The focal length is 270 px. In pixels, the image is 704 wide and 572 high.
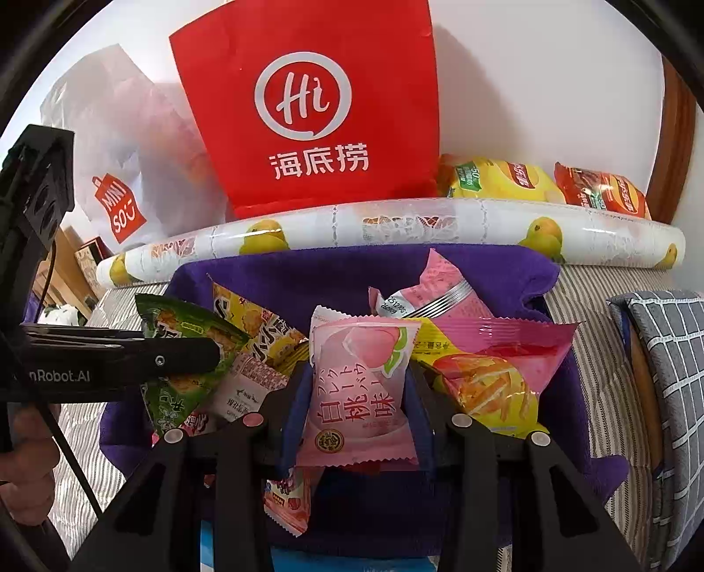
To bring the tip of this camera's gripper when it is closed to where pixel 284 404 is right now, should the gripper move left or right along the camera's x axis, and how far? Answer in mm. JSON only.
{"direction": "left", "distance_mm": 26}

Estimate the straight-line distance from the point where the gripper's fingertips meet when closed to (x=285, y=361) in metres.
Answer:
0.075

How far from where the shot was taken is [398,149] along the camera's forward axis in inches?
8.21

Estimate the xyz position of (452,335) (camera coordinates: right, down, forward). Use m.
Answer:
(0.046, 0.017, 0.124)

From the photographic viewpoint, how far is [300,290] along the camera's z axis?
0.754 ft

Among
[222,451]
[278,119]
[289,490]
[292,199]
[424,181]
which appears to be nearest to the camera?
[222,451]

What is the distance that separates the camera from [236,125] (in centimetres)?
19.5

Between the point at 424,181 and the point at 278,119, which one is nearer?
the point at 278,119

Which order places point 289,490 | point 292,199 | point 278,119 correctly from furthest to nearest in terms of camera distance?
1. point 292,199
2. point 278,119
3. point 289,490

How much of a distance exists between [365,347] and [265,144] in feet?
0.695

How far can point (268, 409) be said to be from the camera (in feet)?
0.273

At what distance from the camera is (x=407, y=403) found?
100mm

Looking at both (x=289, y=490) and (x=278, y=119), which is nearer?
(x=289, y=490)

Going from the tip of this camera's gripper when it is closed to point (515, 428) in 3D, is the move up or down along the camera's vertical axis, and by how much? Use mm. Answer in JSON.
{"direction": "down", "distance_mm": 18}

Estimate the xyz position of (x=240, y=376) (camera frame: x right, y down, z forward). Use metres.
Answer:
(-0.066, 0.043, 0.138)

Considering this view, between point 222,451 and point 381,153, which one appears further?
point 381,153

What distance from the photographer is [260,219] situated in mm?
225

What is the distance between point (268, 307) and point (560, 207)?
0.937 ft

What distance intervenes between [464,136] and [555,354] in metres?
0.309

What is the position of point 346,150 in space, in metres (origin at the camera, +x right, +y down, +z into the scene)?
(-0.010, -0.131, 0.213)

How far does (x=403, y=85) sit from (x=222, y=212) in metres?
0.253

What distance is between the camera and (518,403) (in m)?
0.093

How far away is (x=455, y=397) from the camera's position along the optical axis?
0.099 meters

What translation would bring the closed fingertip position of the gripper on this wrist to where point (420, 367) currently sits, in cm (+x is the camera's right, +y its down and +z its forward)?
(2.5, -0.8, -2.1)

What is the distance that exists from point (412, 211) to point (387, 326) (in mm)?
124

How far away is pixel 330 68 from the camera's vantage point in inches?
6.04

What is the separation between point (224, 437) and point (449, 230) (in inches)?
7.95
